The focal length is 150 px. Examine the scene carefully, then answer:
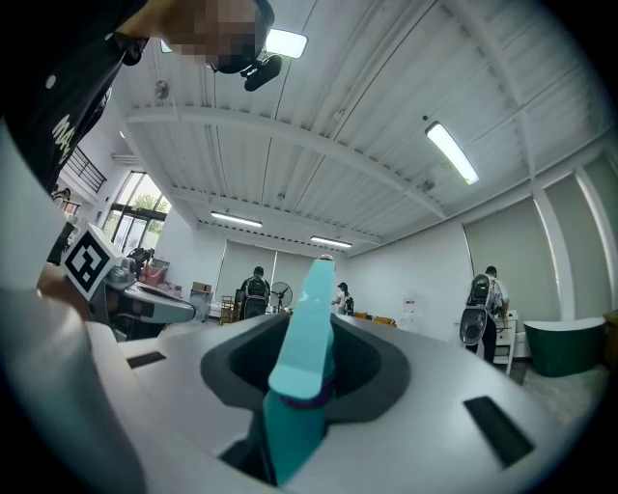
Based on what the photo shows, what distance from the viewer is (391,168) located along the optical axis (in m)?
1.771

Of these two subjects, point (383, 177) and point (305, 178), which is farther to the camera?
point (305, 178)

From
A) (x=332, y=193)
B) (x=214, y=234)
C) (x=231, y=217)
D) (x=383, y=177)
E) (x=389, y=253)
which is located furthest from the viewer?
(x=214, y=234)

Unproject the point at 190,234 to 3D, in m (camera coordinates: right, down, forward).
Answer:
(-3.959, -0.298, 4.048)

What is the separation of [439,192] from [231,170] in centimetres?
357.0

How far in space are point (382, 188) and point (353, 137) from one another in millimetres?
1063

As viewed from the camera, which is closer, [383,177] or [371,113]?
[371,113]

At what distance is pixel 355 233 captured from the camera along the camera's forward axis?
371.9 cm

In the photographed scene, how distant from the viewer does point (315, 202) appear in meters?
2.800

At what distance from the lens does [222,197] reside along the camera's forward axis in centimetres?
280.4

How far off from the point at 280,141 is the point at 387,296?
13.491ft

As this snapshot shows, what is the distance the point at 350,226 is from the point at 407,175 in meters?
1.937

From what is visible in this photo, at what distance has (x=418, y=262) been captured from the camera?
2.892 metres

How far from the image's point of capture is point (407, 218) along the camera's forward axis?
9.439ft

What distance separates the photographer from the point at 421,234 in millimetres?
2941

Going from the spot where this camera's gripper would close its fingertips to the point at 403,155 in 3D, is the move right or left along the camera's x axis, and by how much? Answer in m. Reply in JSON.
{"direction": "right", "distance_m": 1.208}

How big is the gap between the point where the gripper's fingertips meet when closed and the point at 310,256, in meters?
5.242

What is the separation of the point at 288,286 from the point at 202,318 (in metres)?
2.584

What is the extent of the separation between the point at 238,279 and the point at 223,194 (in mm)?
2743

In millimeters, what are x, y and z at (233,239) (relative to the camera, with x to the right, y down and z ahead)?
(-2572, -139, 4550)

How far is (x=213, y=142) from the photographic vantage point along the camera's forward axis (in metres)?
1.569

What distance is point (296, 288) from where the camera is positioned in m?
4.898

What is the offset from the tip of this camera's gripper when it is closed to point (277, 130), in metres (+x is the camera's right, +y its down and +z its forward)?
(-0.334, -1.243, 1.181)

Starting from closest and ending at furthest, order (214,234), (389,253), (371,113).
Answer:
(371,113), (389,253), (214,234)

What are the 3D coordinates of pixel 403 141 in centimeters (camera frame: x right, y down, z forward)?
(110.3, -121.9, 134.5)

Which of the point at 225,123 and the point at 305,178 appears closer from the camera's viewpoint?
the point at 225,123

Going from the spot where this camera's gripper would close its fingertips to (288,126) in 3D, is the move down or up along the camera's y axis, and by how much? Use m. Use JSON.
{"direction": "up", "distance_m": 1.342}
